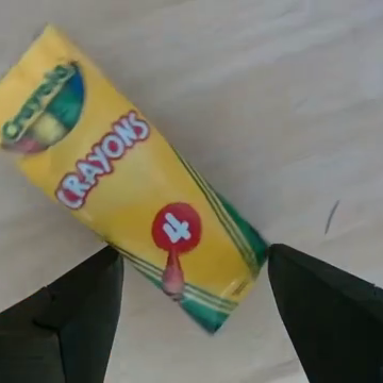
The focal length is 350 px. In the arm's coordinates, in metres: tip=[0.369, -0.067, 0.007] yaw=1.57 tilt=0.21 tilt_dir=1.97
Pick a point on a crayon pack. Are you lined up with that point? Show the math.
Crayon pack: pixel (121, 176)
Where the gripper would land: (197, 255)
Error right in the image ≈ -0.024 m
Error up in the image ≈ 0.028 m
Image right, in the arm's axes = (cos(yaw), sin(yaw)) = (cos(1.57), sin(1.57)) = (0.001, 1.000)
Image up, in the arm's axes = (-sin(yaw), cos(yaw)) = (-1.000, 0.001)
Move = error right · image right + error up · image up = -0.024 · (0.001, 1.000) + 0.028 · (-1.000, 0.001) = (-0.028, -0.024) m
New position = tip + move = (0.369, -0.067) + (-0.028, -0.024) = (0.341, -0.091) m
Distance to move = √((-0.028)² + (-0.024)²) = 0.037 m
Lined up (within 0.02 m)? 0.037 ≥ 0.02, so no
